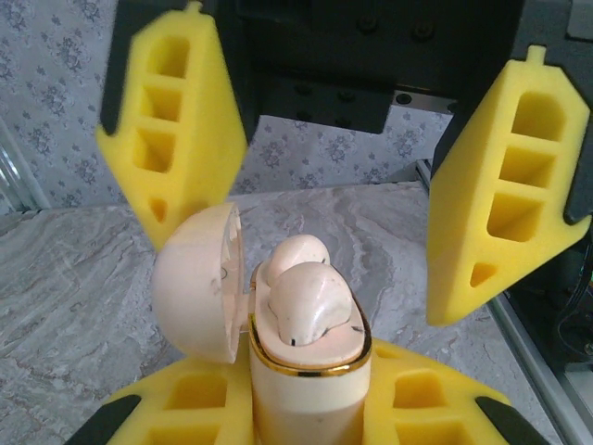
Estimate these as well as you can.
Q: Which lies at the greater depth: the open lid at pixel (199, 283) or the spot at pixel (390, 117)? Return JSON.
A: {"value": "spot at pixel (390, 117)"}
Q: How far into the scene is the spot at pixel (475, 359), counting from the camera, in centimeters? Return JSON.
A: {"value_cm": 30.6}
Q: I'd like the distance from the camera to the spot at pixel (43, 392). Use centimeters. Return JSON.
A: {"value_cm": 31.7}
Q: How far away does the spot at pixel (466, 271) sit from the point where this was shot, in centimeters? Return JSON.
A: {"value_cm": 7.1}
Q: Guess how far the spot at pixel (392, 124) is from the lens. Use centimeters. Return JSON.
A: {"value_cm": 56.2}
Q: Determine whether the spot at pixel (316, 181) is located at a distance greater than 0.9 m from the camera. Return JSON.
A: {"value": false}
